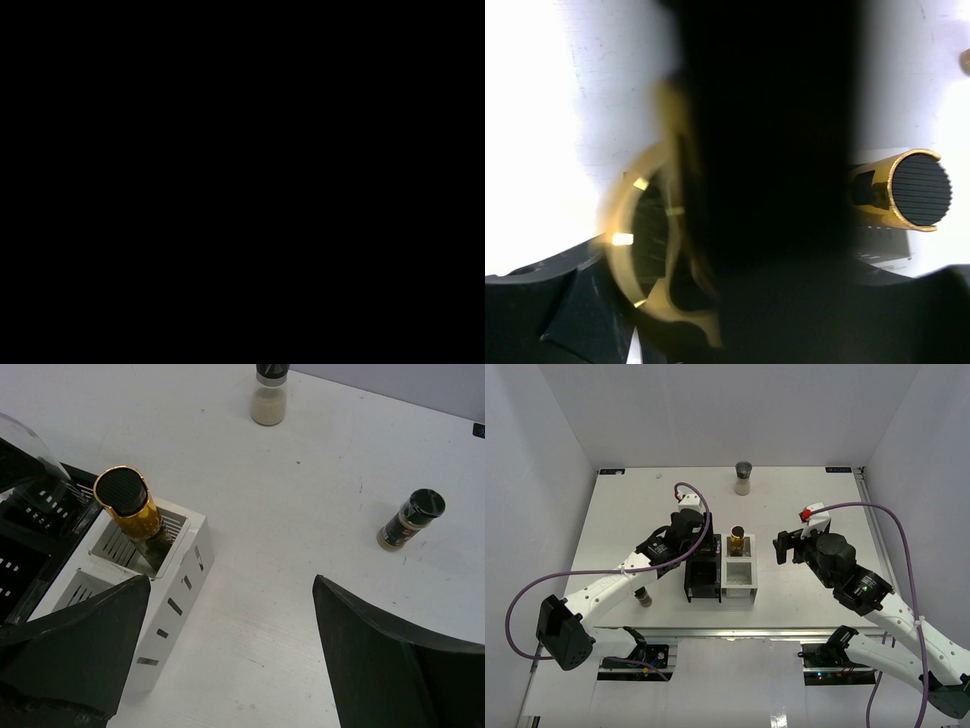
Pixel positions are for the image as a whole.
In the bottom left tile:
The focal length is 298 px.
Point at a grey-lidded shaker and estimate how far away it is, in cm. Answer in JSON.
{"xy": [269, 398], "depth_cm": 49.0}
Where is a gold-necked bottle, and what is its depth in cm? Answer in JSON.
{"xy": [127, 505], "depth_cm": 24.8}
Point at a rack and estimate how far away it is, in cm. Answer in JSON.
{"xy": [178, 572], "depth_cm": 29.8}
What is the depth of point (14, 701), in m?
0.064
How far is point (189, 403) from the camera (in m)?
0.559
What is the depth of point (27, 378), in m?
0.585
